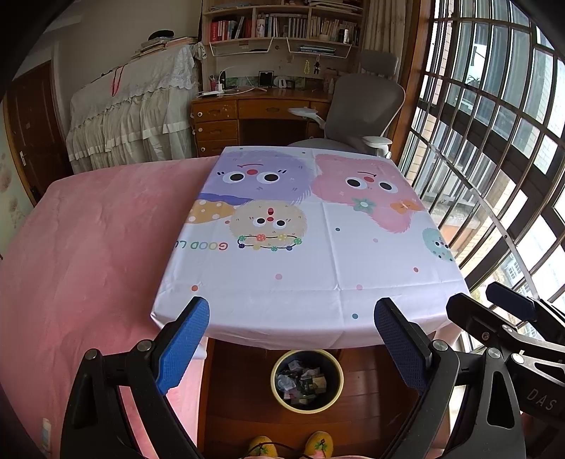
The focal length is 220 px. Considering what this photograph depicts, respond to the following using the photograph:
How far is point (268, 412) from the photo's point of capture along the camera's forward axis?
2.449ft

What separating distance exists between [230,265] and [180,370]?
368mm

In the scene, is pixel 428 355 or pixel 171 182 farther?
pixel 171 182

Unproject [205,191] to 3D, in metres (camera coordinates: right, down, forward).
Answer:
(-0.250, -0.146, 0.595)

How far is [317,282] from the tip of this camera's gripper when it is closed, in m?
0.299

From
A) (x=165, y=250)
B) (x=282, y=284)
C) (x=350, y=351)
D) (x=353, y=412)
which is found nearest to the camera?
(x=282, y=284)

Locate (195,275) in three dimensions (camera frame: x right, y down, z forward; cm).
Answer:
(-19.3, 7.0, 41.0)

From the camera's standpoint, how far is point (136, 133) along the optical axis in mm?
1256

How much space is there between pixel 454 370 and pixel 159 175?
1.146 metres

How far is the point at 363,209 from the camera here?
0.579 m

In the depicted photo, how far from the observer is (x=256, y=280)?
0.415 m

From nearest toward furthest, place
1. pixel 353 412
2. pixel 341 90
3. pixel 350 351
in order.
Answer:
pixel 353 412 < pixel 350 351 < pixel 341 90

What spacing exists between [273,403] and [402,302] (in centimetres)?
77.9

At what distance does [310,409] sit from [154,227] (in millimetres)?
890

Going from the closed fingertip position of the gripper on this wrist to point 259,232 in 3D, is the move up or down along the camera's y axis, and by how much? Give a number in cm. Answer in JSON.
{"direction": "up", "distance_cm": 5.5}

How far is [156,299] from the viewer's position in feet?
1.211

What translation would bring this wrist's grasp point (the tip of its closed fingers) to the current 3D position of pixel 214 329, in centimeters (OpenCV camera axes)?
(-14.0, 12.8, 23.2)

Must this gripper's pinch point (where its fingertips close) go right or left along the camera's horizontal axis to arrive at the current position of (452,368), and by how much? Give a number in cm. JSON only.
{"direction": "right", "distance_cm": 6.0}

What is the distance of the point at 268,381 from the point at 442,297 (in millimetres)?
819

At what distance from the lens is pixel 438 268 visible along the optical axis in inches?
17.92

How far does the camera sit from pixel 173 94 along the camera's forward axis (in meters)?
1.153

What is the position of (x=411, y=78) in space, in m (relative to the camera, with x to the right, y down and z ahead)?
(0.677, -0.911, 0.808)

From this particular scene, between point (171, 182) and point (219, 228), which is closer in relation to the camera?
point (219, 228)

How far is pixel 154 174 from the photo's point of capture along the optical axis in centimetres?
89.0

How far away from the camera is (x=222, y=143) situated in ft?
4.996

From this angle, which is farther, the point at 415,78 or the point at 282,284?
the point at 415,78

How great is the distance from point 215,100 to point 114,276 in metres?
1.341
